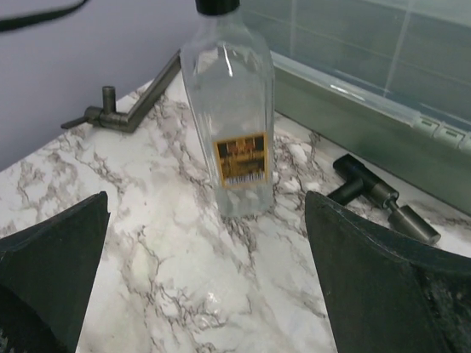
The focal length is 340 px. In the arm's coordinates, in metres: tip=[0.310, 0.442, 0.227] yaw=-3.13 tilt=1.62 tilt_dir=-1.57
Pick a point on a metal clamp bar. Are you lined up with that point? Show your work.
Metal clamp bar: pixel (118, 122)
Going straight down, the gripper lands at: (250, 335)
Gap right in the picture: about -0.172 m
Gap up in the picture: about 0.293 m
Picture right, in the arm's axes = (cos(yaw), sin(yaw)) = (cos(-3.13), sin(-3.13)) = (-1.000, -0.012)
Picture up, in the arm's axes = (-sin(yaw), cos(yaw)) = (0.012, -1.000)
Move = gap right * picture right + gap up * picture up = -0.172 * (-1.000, -0.012) + 0.293 * (0.012, -1.000) = (0.176, -0.291) m
Goal = tip + move = (0.310, 0.442) + (0.176, -0.291) = (0.486, 0.151) m
Length of the move = sqrt(0.176^2 + (-0.291)^2) = 0.340 m
Lined up (within 0.02 m)? 0.340 >= 0.02, so no
